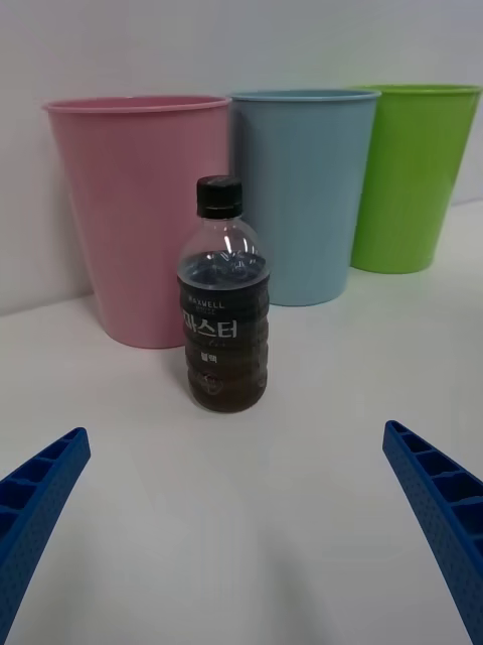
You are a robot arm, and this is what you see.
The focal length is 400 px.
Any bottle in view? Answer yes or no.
yes

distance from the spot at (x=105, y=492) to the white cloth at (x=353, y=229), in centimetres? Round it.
I'd need a view that shows the white cloth, and this one doesn't.

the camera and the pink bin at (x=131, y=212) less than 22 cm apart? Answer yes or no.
no

